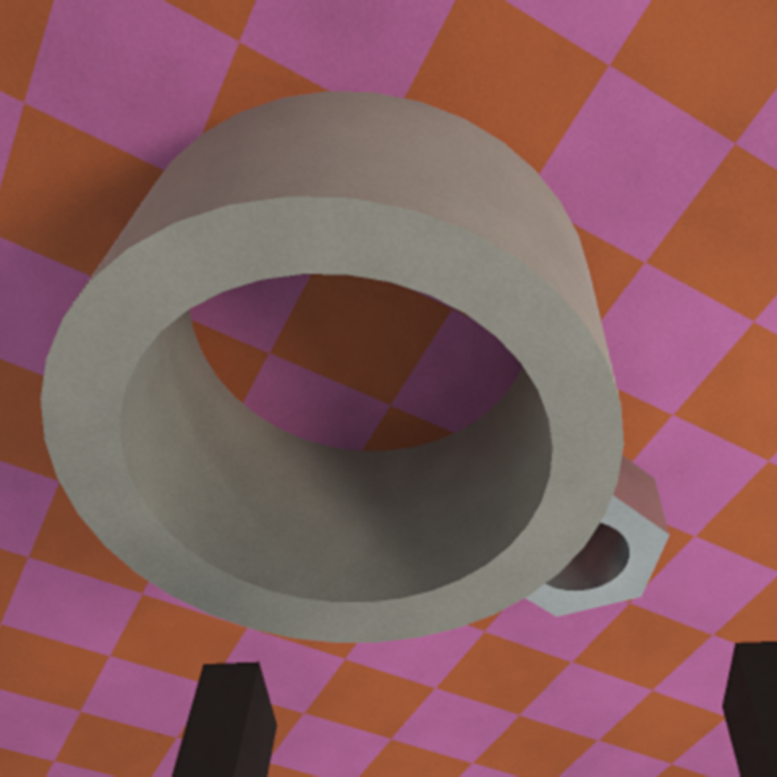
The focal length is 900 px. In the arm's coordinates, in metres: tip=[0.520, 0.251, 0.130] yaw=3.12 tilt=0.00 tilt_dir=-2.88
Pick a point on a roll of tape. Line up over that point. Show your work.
Roll of tape: pixel (288, 496)
Where the gripper would land: (483, 296)
Offset right in the image ~ -0.045 m
Offset up in the image ~ -0.038 m
Image right, in the arm's axes = (cos(yaw), sin(yaw)) = (cos(3.12), sin(3.12)) = (-1.000, 0.022)
Image up, in the arm's axes = (-sin(yaw), cos(yaw)) = (-0.022, -1.000)
Move = offset right * image right + offset up * image up = -0.045 * (-1.000, 0.022) + (-0.038) * (-0.022, -1.000) = (0.046, 0.037) m
Goal = tip + move = (0.520, 0.251) + (0.046, 0.037) = (0.566, 0.288) m
Distance to move = sqrt(0.046**2 + 0.037**2) = 0.059 m
Lined up before the move (within 0.02 m)? 0.059 >= 0.02, so no
